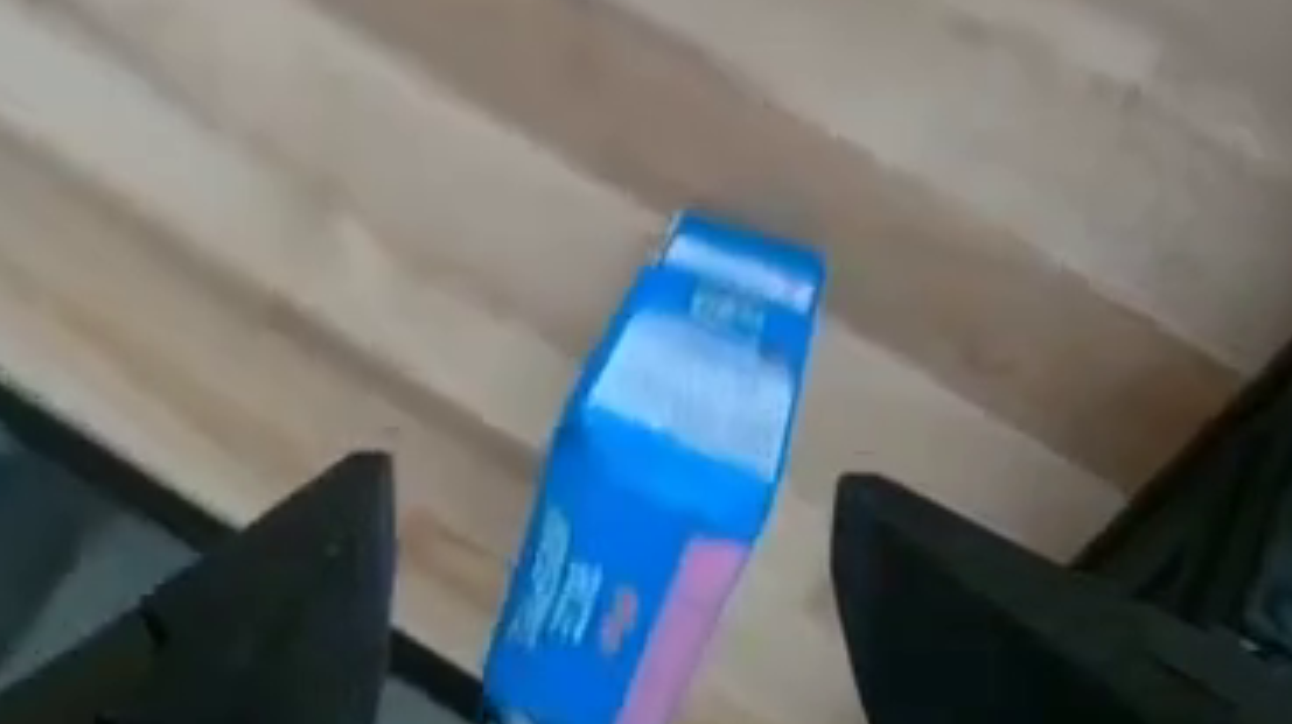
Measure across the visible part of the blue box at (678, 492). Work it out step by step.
Real span ≈ 4.0 cm
Edges: (555, 443), (760, 525)
Apparent span = √((760 - 555)² + (525 - 443)²) = 221 px
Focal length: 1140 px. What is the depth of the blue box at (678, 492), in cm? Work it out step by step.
Distance = focal length × real span / apparent span = 1140 × 4.0 / 221 = 20.6 cm
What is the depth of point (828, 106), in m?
0.291
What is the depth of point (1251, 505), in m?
0.260
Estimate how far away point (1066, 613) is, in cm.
7.5
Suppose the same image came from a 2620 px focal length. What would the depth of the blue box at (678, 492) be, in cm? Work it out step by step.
Distance = focal length × real span / apparent span = 2620 × 4.0 / 221 = 47.4 cm
